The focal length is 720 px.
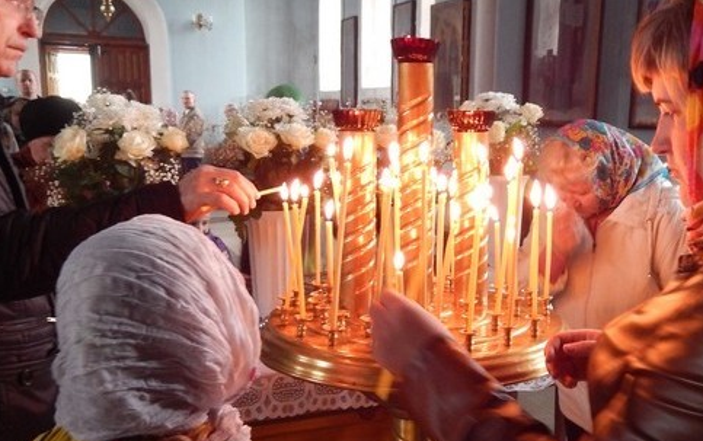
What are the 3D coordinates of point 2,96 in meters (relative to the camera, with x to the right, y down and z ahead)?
(-0.71, -0.25, 1.60)

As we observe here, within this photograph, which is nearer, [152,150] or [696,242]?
[696,242]

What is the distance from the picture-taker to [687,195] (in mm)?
949

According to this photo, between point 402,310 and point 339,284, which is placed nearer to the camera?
point 402,310

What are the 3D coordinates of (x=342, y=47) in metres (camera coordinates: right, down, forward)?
(-0.12, -2.84, 12.09)

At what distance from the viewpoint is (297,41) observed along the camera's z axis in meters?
14.0

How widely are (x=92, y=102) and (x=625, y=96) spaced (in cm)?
601

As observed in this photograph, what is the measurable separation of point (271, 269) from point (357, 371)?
3.91 feet

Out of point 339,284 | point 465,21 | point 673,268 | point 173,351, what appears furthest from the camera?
point 465,21

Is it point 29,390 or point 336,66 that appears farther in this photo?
point 336,66

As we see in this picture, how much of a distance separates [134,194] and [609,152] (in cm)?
150

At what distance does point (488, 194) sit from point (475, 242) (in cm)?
10

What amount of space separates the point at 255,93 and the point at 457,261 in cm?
1298

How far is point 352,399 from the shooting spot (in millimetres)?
2398

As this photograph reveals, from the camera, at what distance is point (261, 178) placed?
7.96 feet

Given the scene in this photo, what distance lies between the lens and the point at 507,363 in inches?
45.9

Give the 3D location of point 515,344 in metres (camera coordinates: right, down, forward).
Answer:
(0.29, 0.22, 1.24)

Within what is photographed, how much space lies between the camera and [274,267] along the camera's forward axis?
2.29 metres

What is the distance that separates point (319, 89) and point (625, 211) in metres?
12.0

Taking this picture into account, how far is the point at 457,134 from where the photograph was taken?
1.42 meters

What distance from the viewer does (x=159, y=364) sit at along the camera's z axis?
3.64 ft

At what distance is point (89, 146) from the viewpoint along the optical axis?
7.49 ft

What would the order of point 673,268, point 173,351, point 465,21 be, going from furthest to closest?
1. point 465,21
2. point 673,268
3. point 173,351
